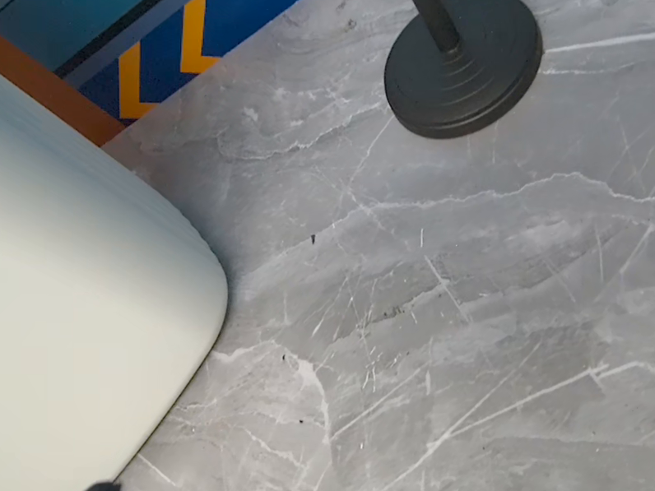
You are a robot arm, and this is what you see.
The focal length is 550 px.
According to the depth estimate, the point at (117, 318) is 335 millimeters from the camera.
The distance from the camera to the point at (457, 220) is 333 millimeters.
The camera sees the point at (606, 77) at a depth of 311 millimeters.
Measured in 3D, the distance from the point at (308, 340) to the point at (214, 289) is 77 millimeters.
